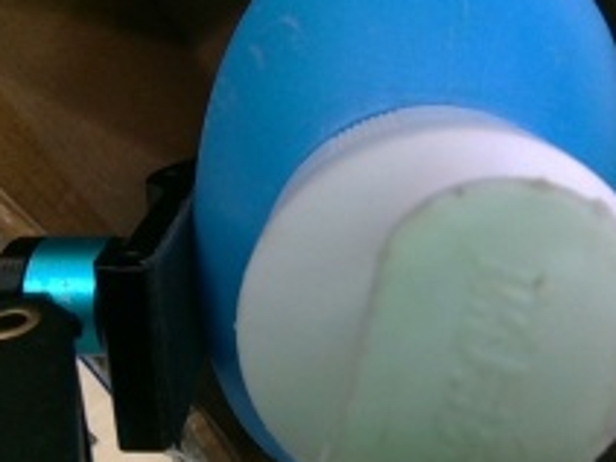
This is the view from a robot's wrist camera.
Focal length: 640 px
Estimate depth: the spot at pixel (27,375). Give it in centimeters. No need to be exact. Reply in plain English.
Its depth is about 6cm.
Calculate the distance from the spot at pixel (486,419) to the spot at pixel (91,276). Give it in centimeters. No need to be exact. Reply in plain English.
Approximately 5cm.
Any idea how far the spot at pixel (71,261) is from the spot at pixel (109,106)? Give it in centimeters. No need to be exact. Reply in plain English.
Best guess: 8cm.
Is it the case that the spot at pixel (71,261) lies farther from the camera than the spot at pixel (109,106)?
No
